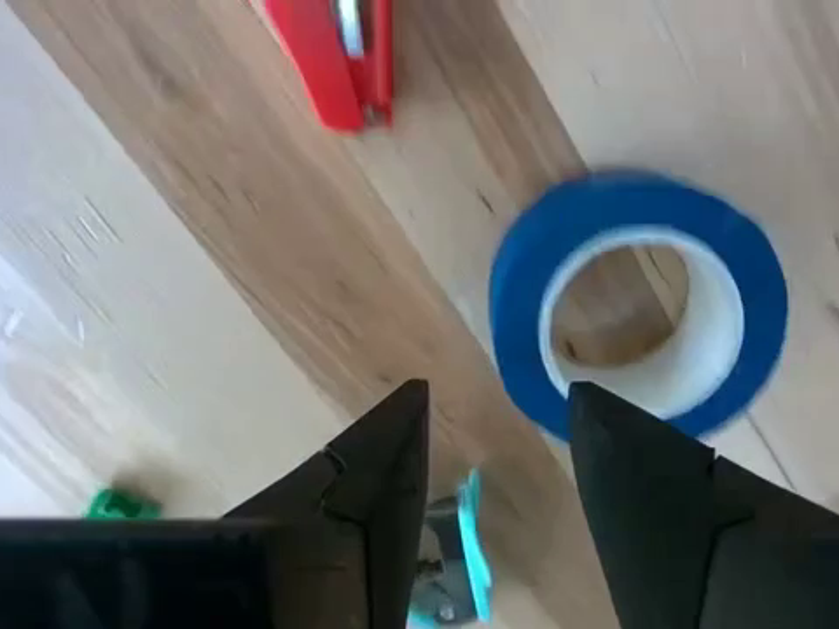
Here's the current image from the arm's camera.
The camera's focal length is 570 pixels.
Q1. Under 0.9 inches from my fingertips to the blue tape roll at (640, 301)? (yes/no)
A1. No

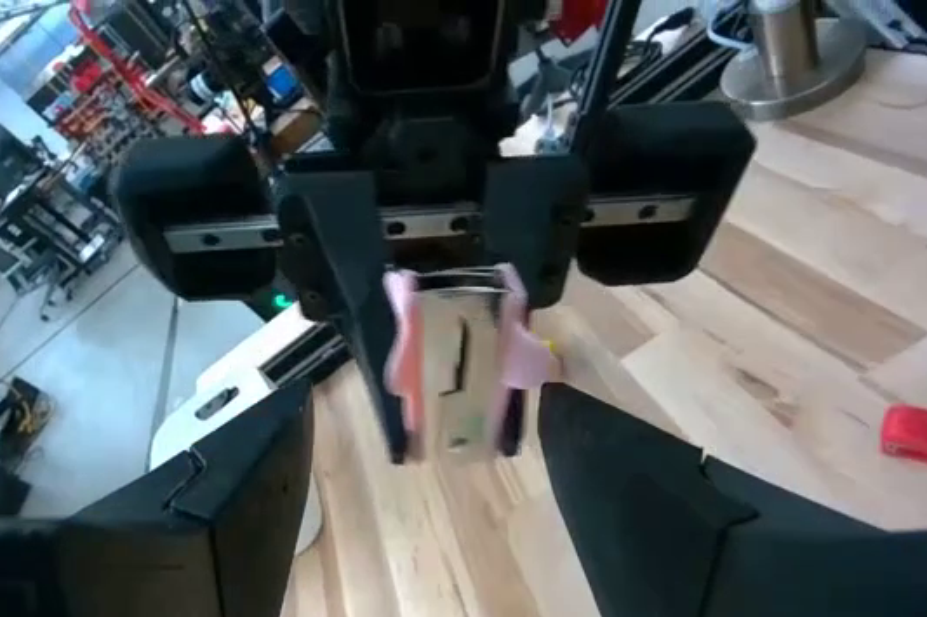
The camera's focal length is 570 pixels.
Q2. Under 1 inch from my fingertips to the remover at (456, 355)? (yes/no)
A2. Yes

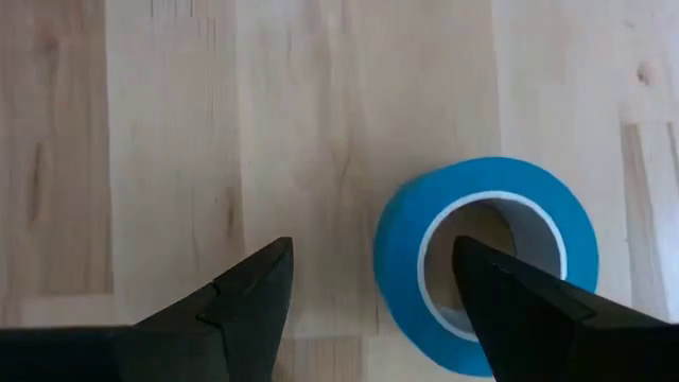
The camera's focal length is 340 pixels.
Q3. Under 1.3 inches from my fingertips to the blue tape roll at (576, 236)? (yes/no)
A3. No

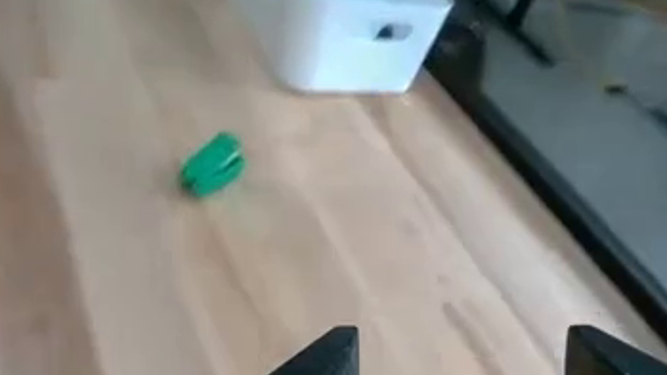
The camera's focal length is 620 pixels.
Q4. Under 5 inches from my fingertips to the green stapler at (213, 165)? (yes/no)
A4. No

